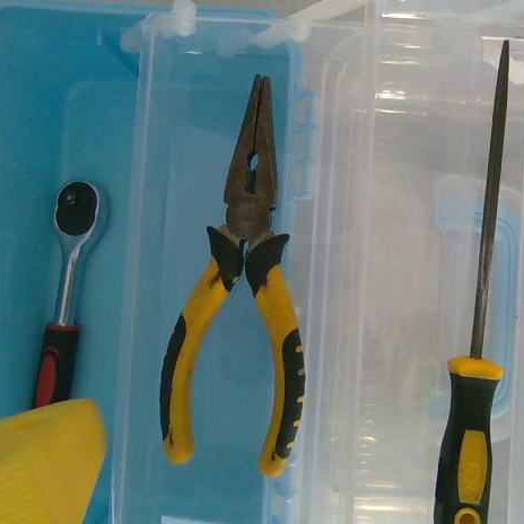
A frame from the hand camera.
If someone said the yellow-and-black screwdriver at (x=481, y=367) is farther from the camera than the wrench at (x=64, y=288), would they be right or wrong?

Wrong.

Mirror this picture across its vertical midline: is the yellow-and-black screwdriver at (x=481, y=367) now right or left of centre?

Left.

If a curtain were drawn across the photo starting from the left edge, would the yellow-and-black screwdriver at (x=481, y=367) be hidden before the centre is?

No.

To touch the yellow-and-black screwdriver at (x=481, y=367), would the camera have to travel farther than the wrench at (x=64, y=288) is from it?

No.

